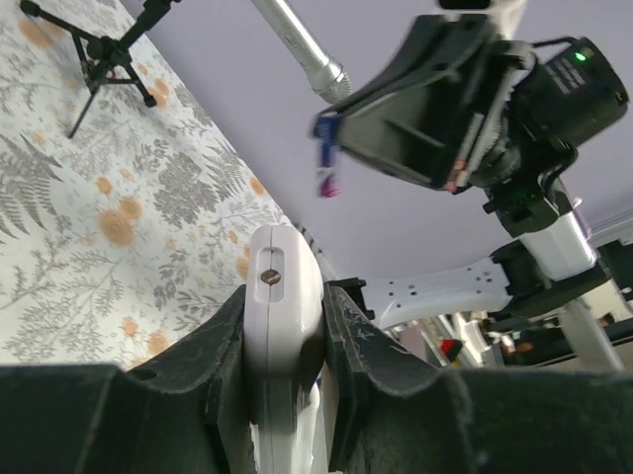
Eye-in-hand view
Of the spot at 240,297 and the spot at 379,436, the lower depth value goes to the spot at 379,436.
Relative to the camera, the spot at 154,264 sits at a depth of 0.50 m.
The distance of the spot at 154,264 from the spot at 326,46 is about 0.47 m.
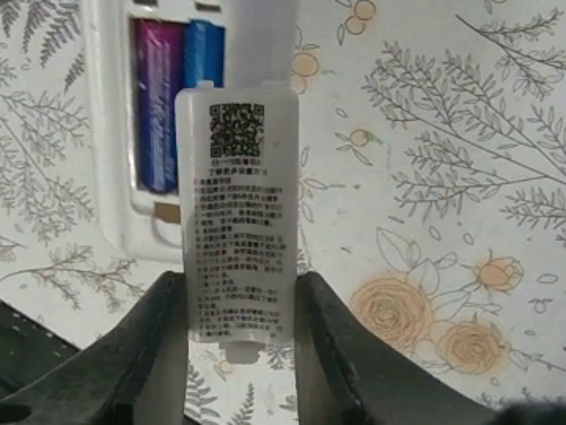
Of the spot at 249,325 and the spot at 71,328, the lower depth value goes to the spot at 249,325.
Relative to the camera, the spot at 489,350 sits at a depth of 0.33 m.
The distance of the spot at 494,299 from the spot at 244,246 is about 0.22 m.
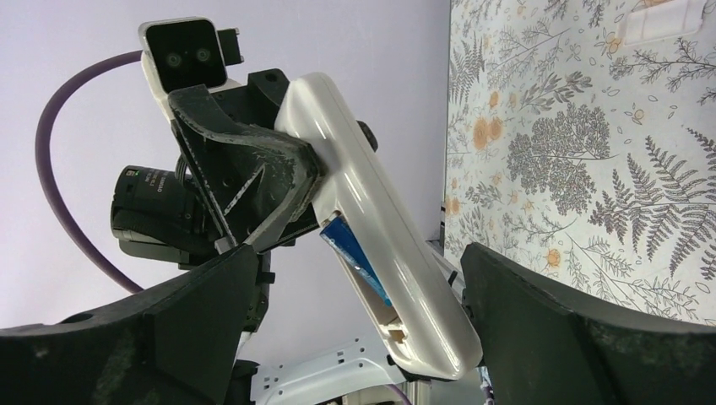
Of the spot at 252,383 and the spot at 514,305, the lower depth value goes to the spot at 514,305.
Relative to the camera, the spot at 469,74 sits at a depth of 0.55 m.
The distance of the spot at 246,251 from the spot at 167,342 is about 0.06 m.
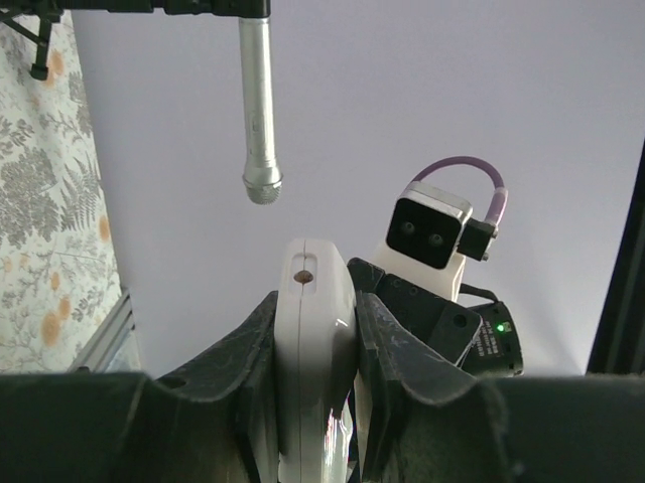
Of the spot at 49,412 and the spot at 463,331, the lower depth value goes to the spot at 49,412.
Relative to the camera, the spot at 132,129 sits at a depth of 0.68 m.
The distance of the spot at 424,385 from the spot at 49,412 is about 0.05 m.
